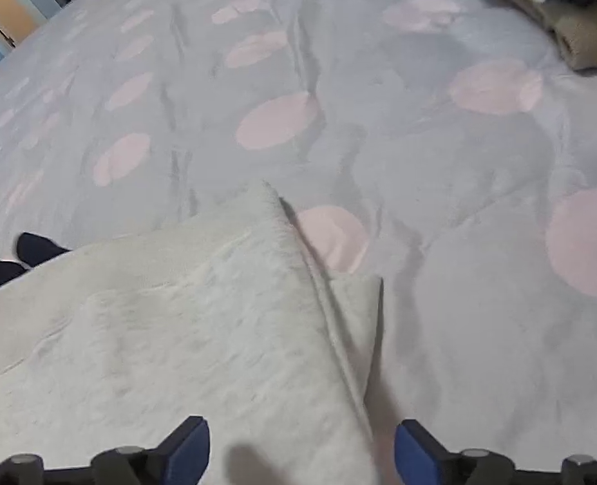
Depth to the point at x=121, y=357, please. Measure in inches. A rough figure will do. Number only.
11
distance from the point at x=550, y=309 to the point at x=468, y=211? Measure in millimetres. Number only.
78
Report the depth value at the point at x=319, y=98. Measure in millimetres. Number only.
391
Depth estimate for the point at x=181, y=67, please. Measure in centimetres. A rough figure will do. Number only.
55
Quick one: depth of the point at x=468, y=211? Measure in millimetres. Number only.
270
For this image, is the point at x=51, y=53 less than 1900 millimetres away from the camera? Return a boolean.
True
